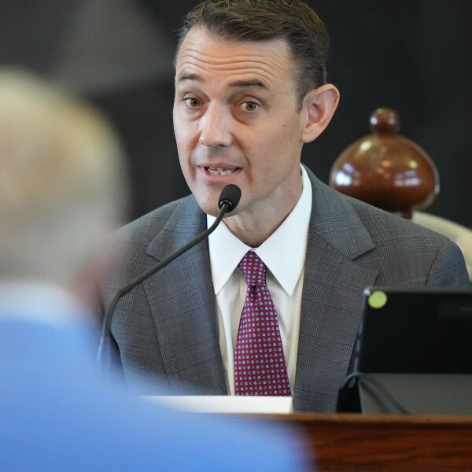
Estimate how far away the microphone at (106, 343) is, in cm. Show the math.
Edge pixels: (238, 186), (99, 358)
Physical size across the line of sight ≈ 21.8 cm
Apparent size = √((238 - 99)² + (358 - 186)²) = 221 px
Focal length ≈ 5220 px
Depth = focal length · physical size / apparent size = 5220 · 21.8 / 221 = 514.9 cm
